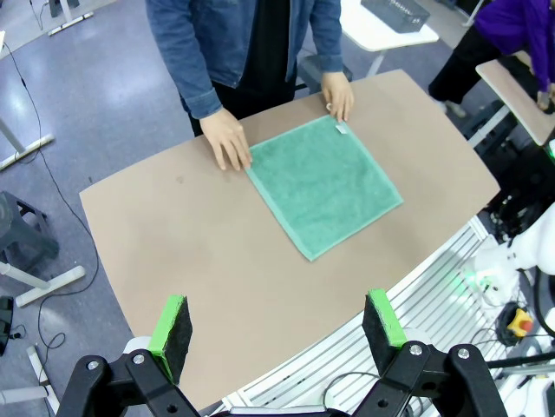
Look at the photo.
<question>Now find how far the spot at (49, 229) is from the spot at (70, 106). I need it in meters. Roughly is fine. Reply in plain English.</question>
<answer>The distance from the spot at (70, 106) to the spot at (49, 229) is 1.0 meters.</answer>
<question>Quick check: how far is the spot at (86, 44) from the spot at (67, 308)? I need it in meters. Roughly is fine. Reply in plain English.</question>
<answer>Between the spot at (86, 44) and the spot at (67, 308), the distance is 2.2 meters.</answer>
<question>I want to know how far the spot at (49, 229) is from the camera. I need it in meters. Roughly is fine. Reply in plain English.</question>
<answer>The distance from the camera to the spot at (49, 229) comes out to 1.5 meters.</answer>
